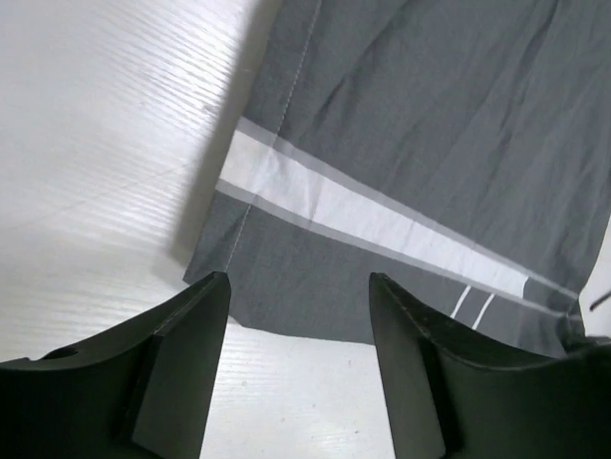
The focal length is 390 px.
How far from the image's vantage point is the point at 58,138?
159 millimetres

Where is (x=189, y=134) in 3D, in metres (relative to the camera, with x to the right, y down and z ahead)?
(-0.055, -0.045, 0.187)

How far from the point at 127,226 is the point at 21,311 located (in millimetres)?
55

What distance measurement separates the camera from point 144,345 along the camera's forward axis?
79 mm

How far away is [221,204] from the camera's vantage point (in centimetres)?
19.6

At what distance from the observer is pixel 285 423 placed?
271mm

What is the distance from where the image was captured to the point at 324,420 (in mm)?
292

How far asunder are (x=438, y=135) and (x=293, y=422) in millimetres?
229

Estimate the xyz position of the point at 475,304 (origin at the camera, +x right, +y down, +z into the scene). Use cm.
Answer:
(16.4, 7.2, 36.9)

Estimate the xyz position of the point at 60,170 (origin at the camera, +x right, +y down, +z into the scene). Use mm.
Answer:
(-101, -24, 162)

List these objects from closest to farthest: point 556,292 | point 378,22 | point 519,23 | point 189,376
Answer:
point 189,376
point 378,22
point 519,23
point 556,292

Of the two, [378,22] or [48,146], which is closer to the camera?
[48,146]

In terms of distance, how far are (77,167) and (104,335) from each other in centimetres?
10.5

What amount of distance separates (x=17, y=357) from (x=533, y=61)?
1.337ft

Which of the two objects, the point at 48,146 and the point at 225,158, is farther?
the point at 225,158

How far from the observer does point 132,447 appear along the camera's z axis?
0.237ft

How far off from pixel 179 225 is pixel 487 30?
0.847ft

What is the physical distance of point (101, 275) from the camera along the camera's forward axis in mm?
180

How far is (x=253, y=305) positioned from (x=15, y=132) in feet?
0.426

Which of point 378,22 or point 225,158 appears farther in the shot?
point 378,22

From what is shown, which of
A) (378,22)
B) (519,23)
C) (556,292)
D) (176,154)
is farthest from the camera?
(556,292)

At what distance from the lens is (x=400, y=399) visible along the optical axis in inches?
3.90

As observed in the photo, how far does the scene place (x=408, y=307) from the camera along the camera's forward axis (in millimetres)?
103
